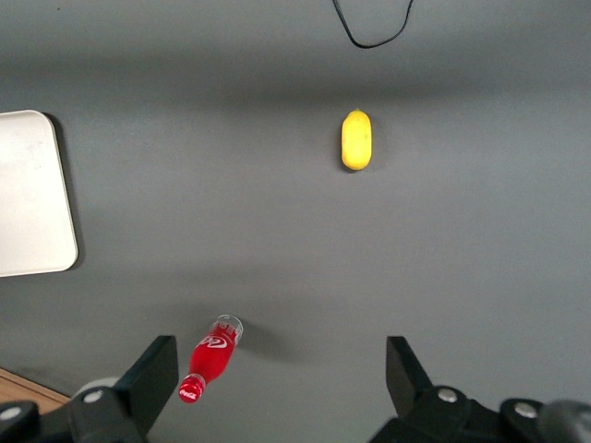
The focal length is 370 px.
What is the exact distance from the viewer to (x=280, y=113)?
1.822ft

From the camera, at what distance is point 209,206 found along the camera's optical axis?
1.901ft

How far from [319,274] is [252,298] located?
11.7 centimetres

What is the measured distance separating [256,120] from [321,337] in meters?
0.365

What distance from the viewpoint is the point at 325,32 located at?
0.535 metres

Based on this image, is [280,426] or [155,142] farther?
[280,426]

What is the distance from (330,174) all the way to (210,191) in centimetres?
19.0

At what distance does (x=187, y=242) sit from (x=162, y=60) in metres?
0.278

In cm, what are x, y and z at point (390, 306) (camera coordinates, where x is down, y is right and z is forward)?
(14.4, 14.5, 59.6)

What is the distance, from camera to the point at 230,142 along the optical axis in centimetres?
56.4

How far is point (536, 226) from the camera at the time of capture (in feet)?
1.873

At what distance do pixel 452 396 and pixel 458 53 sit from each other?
554 millimetres

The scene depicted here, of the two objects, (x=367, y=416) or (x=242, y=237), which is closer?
(x=242, y=237)

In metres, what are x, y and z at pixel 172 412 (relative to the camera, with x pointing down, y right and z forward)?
(0.345, -0.230, 0.658)

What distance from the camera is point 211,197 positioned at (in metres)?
0.577

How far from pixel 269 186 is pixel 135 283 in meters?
0.274

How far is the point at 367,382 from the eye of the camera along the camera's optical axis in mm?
618

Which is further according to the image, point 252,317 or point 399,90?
point 252,317

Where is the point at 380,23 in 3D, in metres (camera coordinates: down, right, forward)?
(-0.281, 0.115, 0.530)

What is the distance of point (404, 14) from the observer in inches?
20.76

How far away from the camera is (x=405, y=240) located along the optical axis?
0.577 metres
